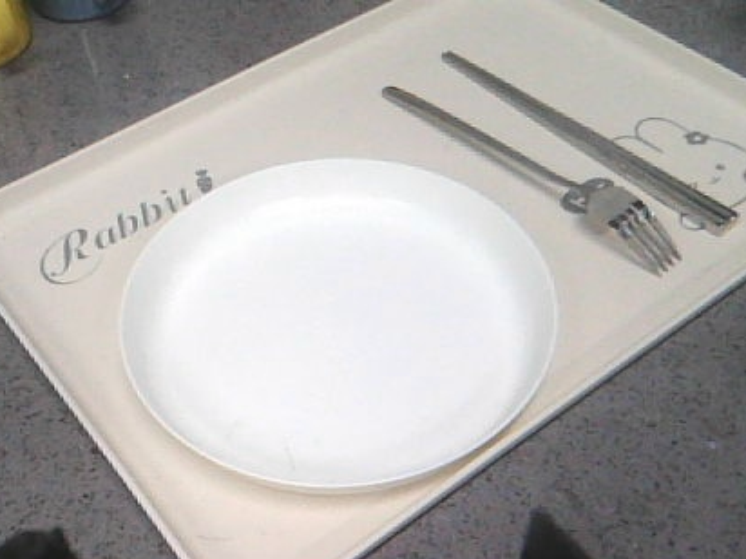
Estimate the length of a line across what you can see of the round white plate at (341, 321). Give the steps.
True size ≈ 18.1 cm
Opposite edges: (122, 325), (554, 325)
Size in pixels = 554 - 122 = 432 px
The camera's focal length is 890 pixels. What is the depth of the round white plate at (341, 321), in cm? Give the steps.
Distance = focal length · true size / size in pixels = 890 · 18.1 / 432 = 37.3 cm
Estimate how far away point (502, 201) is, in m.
0.433
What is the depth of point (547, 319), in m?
0.369
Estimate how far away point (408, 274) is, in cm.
40.5
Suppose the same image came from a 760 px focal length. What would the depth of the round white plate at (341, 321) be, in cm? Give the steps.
Distance = focal length · true size / size in pixels = 760 · 18.1 / 432 = 31.8 cm
